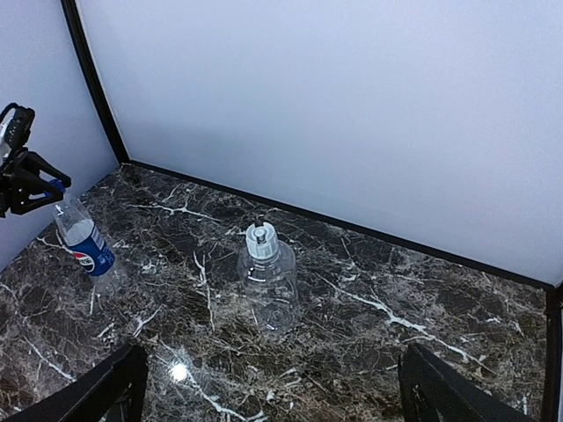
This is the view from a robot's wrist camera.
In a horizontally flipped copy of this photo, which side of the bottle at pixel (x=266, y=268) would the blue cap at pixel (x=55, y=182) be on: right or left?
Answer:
Right.
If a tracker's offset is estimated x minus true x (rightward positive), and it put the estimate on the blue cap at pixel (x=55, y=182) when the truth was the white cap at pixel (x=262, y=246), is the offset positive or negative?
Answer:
Negative.
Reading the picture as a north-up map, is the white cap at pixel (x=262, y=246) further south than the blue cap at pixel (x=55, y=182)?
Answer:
Yes.
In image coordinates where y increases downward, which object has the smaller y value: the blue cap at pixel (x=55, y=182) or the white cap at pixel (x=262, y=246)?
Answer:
The blue cap.
